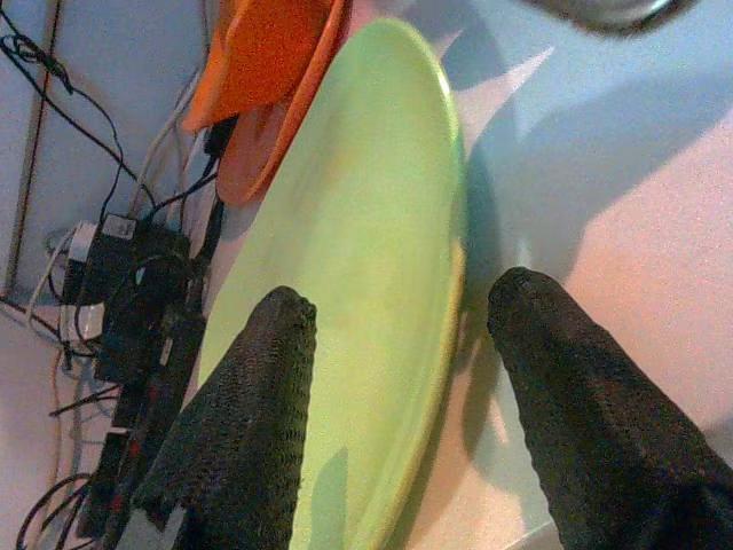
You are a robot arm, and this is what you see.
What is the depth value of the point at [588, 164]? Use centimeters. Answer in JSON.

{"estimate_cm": 11.7}

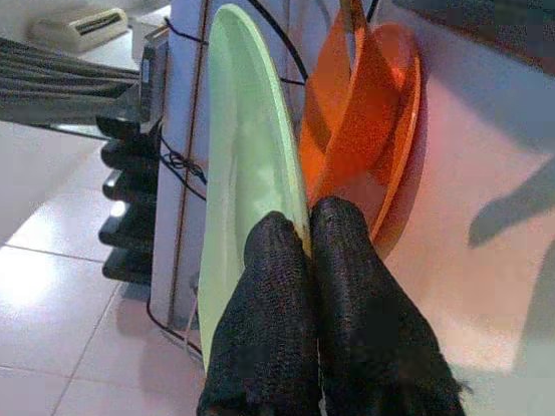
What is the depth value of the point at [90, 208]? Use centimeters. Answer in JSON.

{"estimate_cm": 101.2}

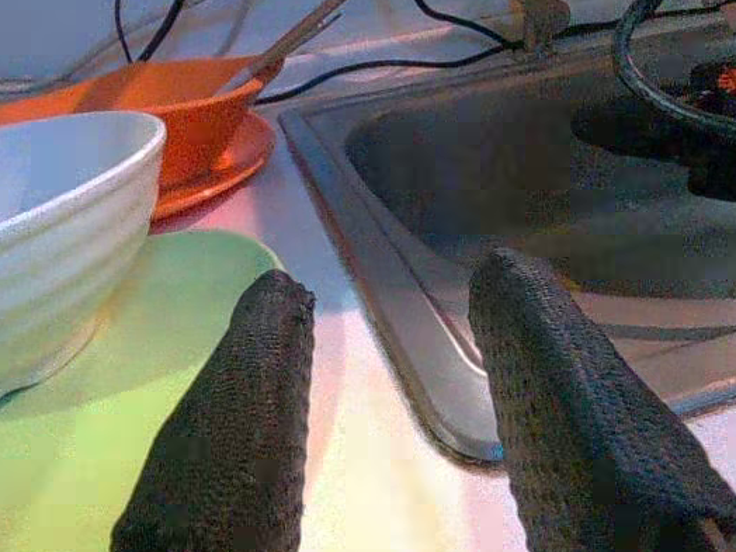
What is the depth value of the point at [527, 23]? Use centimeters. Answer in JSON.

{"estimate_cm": 51.0}

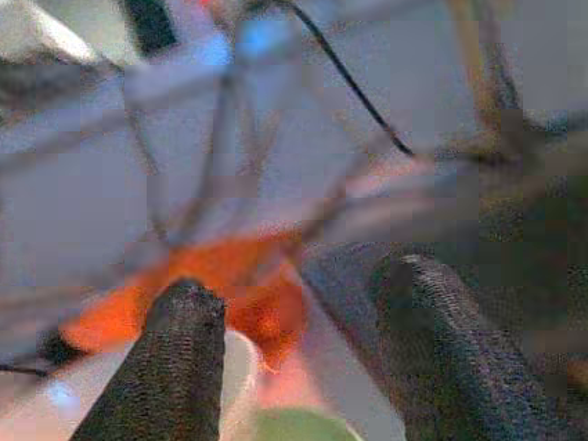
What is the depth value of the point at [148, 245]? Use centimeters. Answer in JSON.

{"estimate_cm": 57.7}

